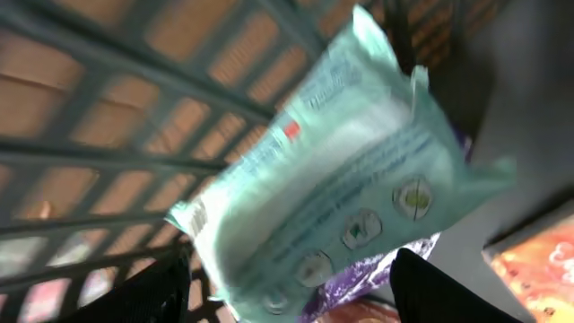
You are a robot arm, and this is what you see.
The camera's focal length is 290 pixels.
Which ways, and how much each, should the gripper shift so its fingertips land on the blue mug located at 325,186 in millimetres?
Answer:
I'd need a view that shows the blue mug, and this one doesn't.
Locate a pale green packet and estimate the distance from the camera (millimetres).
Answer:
334,185, 88 millimetres
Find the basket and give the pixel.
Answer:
90,157
